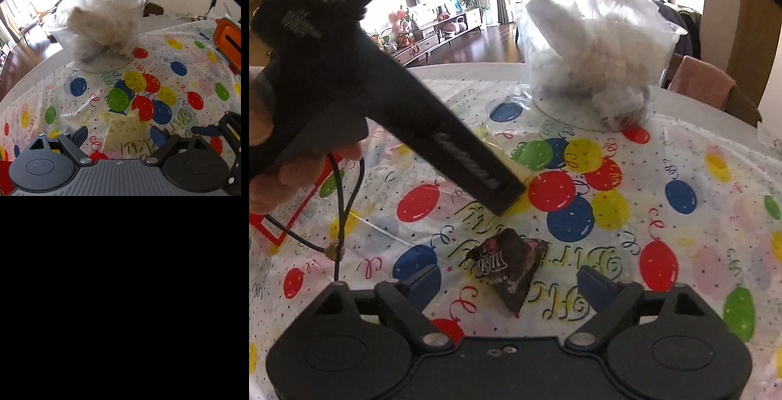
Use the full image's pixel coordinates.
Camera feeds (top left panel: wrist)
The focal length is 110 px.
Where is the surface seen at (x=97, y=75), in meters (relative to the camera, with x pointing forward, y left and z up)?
(0.258, 0.051, 0.058)

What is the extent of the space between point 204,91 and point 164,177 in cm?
25.1

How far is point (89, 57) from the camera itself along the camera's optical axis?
254mm

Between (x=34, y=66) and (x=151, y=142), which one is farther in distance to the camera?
(x=34, y=66)

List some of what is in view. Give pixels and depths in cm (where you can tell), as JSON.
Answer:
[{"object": "clear plastic tub", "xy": [104, 34]}, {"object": "orange box", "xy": [227, 44]}, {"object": "balloon tablecloth", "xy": [177, 71], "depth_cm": 24.0}, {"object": "pale yellow snack packet", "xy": [123, 130], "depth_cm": 15.5}]

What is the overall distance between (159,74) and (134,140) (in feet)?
0.517

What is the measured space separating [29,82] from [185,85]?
0.457 meters

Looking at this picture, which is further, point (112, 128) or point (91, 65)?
point (91, 65)

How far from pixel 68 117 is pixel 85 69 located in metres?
0.124

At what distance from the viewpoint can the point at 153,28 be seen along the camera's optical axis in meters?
0.327

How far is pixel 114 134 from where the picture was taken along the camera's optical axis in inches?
5.99

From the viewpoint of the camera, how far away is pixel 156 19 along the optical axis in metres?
0.359

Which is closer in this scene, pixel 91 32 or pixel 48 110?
pixel 91 32

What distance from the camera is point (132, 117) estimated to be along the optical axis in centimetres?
16.2

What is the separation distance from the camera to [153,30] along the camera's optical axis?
0.321m

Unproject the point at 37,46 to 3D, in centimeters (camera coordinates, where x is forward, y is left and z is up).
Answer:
(185.5, 188.2, 125.7)

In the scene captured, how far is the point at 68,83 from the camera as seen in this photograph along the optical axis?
25.9 centimetres

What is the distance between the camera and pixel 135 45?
0.236 metres
